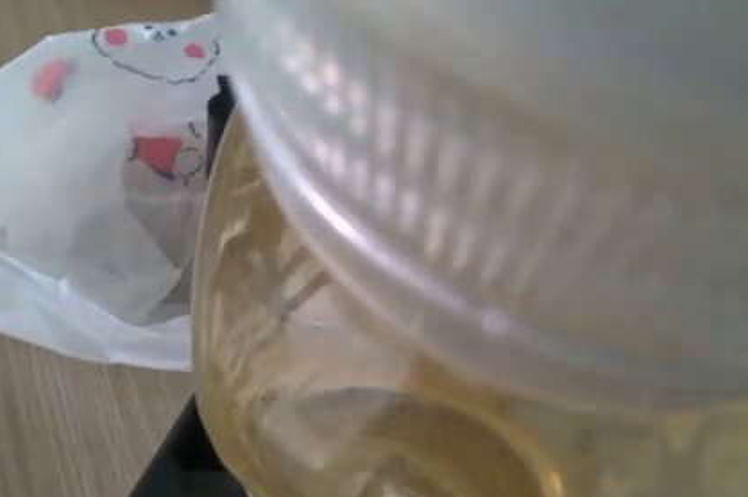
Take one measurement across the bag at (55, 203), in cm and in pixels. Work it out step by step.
True size ~ 17.5 cm
Edges: (41, 346), (74, 33)
Size in pixels = sqrt((74 - 41)**2 + (346 - 33)**2) = 315 px
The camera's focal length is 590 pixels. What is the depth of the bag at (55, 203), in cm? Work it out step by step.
Distance = focal length * true size / size in pixels = 590 * 17.5 / 315 = 32.8 cm
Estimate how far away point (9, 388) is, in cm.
31.3
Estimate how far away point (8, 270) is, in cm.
27.9
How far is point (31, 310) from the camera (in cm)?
30.1
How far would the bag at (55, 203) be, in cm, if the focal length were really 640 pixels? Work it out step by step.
Distance = focal length * true size / size in pixels = 640 * 17.5 / 315 = 35.6 cm
